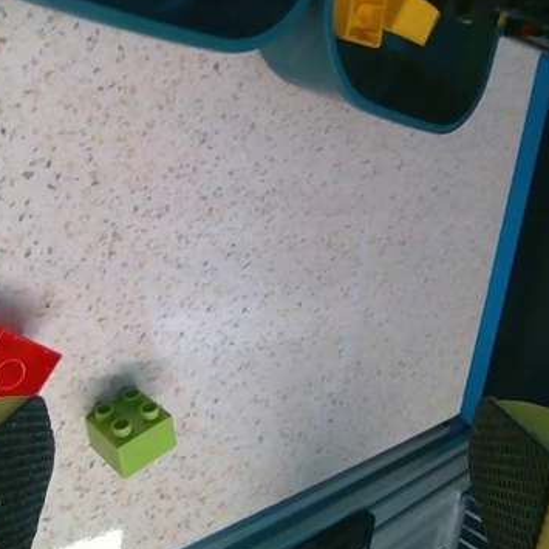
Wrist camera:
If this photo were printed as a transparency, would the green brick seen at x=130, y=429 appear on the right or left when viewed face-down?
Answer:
right
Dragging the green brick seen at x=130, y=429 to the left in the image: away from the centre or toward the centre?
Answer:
away from the centre
